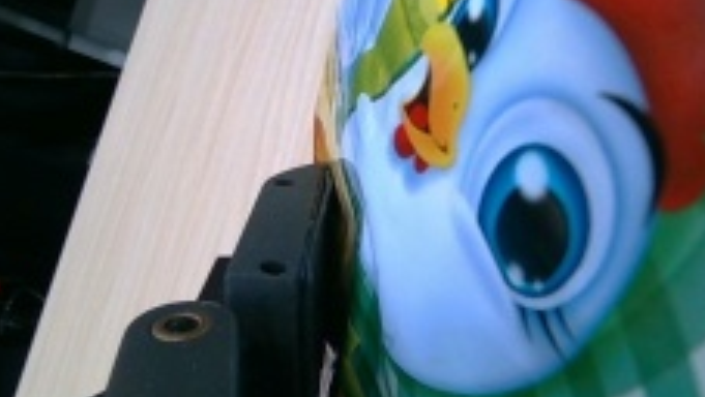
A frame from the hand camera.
Prompt: Tell me if pixel <402, 358> is beyond 0.1 metres from the camera. Write 1 for yes and 0 for no.
Response: 0

Prompt: Given pixel <343, 268> and pixel <169, 265>, return the one farther from the camera.
Response: pixel <169, 265>

Prompt: how far past pixel <681, 342> is pixel <82, 23>, depth-wise
Response: 1.537 metres

Prompt: Find the depth of pixel <377, 243>.
Response: 0.084 metres

Prompt: In this image, is pixel <703, 209> over 0.08 metres away from the camera? Write 1 for yes and 0 for no.
Response: 0

